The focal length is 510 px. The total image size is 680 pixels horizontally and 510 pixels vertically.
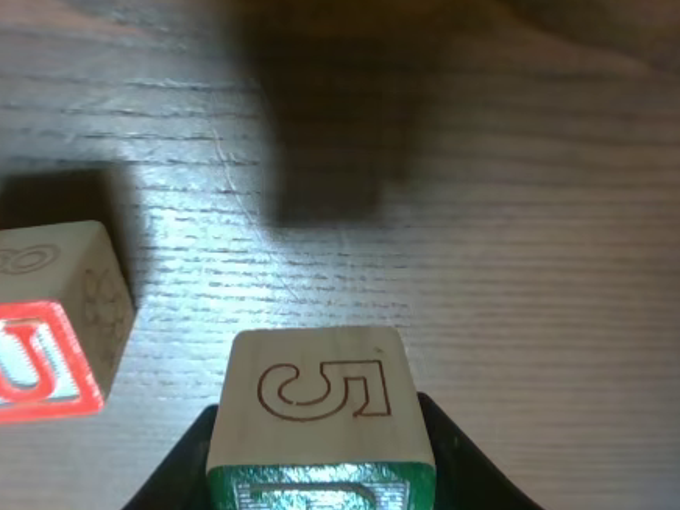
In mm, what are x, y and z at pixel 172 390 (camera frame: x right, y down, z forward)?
(-48, 39, 142)

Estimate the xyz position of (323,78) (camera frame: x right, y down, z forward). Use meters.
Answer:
(-0.003, -0.035, 0.102)

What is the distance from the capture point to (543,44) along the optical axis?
103 mm

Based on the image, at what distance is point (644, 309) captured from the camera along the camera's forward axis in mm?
145

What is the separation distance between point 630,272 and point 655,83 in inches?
1.95

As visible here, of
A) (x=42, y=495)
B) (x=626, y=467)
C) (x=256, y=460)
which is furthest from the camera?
(x=626, y=467)

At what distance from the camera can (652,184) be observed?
0.12 m

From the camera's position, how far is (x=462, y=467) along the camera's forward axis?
0.07m

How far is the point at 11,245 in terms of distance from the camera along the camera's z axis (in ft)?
0.34

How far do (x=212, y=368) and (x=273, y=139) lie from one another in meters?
0.07

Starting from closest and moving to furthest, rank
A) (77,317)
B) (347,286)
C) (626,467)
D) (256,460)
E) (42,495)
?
1. (256,460)
2. (77,317)
3. (347,286)
4. (42,495)
5. (626,467)

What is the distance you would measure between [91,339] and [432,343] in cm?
8.8

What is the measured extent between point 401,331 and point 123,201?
7.9 cm

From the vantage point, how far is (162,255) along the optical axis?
0.389 feet

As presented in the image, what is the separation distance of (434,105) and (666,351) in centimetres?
10.8

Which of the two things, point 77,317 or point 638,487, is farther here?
point 638,487

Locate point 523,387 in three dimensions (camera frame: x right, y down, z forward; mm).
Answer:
(55, 40, 157)

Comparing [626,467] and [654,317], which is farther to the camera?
[626,467]

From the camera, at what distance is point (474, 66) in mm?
104

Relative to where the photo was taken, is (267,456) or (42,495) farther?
(42,495)

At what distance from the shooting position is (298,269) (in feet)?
0.41

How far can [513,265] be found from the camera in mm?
132
